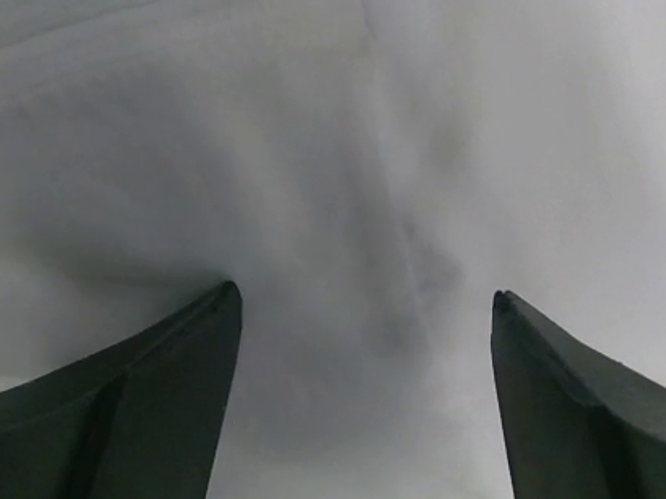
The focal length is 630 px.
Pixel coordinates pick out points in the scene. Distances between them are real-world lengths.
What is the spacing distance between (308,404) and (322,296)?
35 mm

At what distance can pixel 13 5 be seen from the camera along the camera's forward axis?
113mm

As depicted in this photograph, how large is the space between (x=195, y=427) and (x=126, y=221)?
1.81 inches

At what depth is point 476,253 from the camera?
6.86 inches

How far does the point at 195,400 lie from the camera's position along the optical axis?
12.3 cm

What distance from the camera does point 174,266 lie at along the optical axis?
0.479ft

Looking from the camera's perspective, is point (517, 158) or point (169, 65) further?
point (517, 158)

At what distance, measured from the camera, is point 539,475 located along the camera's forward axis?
0.100 m

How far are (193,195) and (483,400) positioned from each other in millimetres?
119

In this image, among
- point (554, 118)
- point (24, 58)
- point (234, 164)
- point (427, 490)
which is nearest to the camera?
point (24, 58)

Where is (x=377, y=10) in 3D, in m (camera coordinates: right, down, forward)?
(0.009, -0.050, 0.131)

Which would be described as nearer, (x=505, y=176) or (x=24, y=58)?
(x=24, y=58)

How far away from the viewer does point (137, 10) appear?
0.390 ft

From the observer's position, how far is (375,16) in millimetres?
131

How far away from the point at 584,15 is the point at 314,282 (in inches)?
3.74

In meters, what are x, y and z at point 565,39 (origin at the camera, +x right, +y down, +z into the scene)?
(0.058, -0.052, 0.150)

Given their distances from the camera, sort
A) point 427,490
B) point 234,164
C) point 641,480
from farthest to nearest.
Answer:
1. point 427,490
2. point 234,164
3. point 641,480

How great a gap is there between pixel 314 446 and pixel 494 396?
62mm

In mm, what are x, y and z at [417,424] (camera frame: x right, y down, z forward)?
(27, 55, 199)

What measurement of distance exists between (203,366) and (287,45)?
6.7 centimetres

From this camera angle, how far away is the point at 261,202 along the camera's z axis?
14.6cm

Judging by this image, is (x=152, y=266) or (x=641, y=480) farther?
(x=152, y=266)

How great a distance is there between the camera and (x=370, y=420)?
0.628 feet
